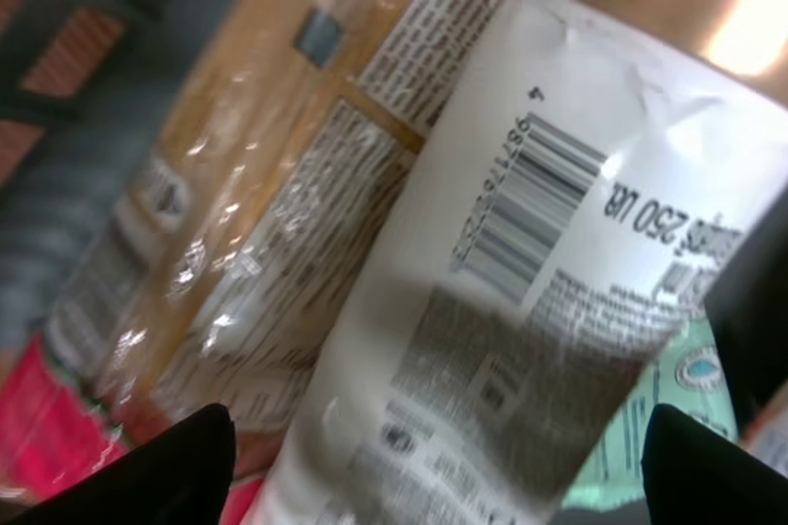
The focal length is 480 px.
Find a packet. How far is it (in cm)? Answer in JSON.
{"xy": [609, 161], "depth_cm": 6.4}
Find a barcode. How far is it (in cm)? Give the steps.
Location: (553, 172)
Opposite edges: (485, 279), (569, 135)
Size in pixels = sqrt((569 - 485)^2 + (279 - 135)^2) = 167 px
Real size ≈ 2.5 cm
Distance = focal length * real size / size in pixels = 480 * 2.5 / 167 = 7.2 cm
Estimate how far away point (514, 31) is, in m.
0.070
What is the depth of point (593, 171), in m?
0.065
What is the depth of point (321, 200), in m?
0.093
